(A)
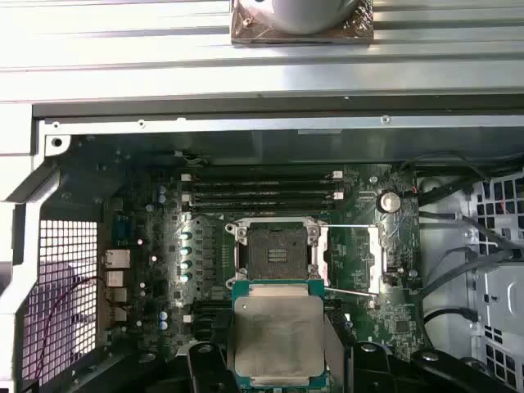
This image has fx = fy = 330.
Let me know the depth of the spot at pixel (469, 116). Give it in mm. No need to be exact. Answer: 180 mm.
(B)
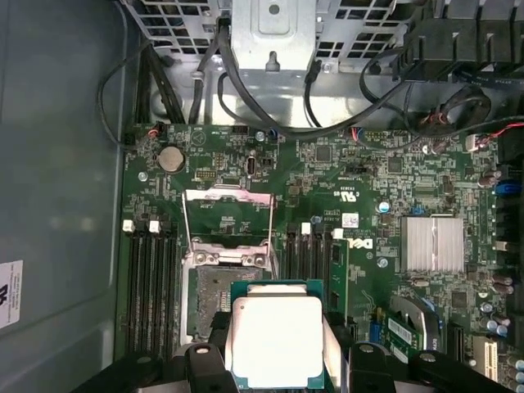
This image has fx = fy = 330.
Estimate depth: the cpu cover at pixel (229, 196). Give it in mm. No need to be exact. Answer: 262 mm.
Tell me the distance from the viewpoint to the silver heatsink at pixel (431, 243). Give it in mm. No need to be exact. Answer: 246 mm.
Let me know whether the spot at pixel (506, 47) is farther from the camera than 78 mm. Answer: Yep.
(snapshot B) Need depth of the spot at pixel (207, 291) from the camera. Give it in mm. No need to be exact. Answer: 254 mm.
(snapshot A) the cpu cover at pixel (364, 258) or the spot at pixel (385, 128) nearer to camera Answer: The spot at pixel (385, 128).
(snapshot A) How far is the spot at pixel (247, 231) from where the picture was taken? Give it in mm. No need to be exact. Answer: 324 mm.
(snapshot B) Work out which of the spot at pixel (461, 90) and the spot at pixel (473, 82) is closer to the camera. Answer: The spot at pixel (473, 82).
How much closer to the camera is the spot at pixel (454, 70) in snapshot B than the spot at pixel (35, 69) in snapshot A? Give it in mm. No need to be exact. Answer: 164 mm.
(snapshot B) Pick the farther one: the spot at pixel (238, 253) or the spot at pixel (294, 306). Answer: The spot at pixel (238, 253).
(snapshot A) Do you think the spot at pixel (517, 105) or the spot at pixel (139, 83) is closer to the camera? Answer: The spot at pixel (517, 105).
